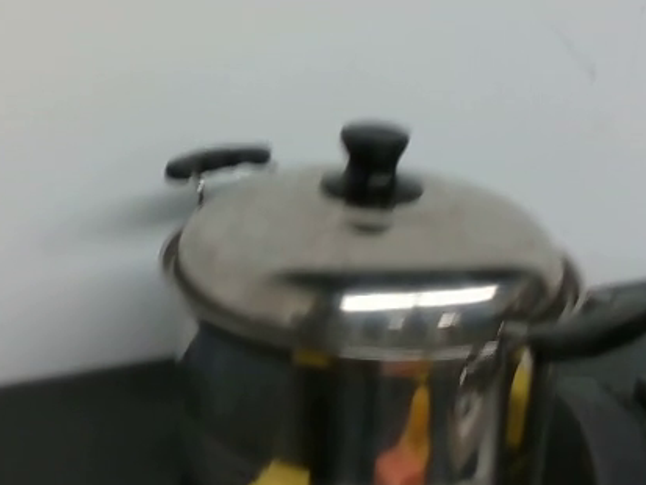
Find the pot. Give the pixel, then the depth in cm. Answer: (365, 432), 47.5 cm
